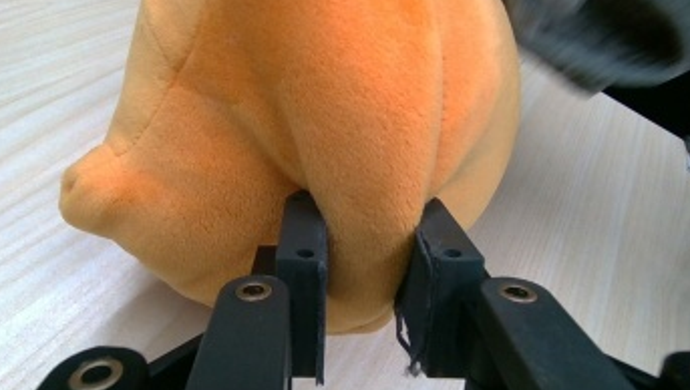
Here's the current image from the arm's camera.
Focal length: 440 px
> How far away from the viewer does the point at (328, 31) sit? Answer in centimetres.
approximately 7.9 centimetres
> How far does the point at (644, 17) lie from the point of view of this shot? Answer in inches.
approximately 6.5 inches
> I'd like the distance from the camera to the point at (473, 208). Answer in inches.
approximately 5.2 inches
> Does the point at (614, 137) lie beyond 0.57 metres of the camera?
no
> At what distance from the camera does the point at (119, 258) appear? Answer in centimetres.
approximately 15.5 centimetres
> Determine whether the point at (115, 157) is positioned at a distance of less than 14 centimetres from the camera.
yes
